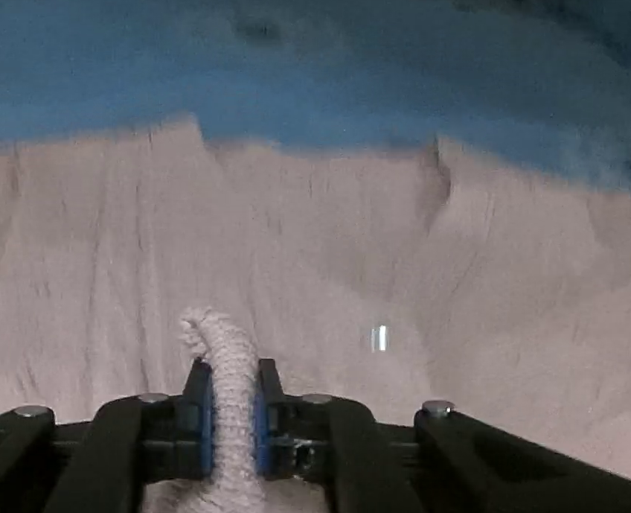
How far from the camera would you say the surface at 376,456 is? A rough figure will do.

Approximately 8 cm.

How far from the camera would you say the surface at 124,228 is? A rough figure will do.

Approximately 25 cm.

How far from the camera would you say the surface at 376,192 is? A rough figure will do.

Approximately 31 cm.

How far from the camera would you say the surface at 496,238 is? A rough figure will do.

Approximately 30 cm.

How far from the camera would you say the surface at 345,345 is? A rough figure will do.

Approximately 23 cm.

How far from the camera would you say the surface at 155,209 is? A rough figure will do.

Approximately 27 cm.

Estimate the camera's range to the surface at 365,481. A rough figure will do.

Looks like 8 cm.

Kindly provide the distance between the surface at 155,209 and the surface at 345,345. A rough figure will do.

Somewhere around 12 cm.

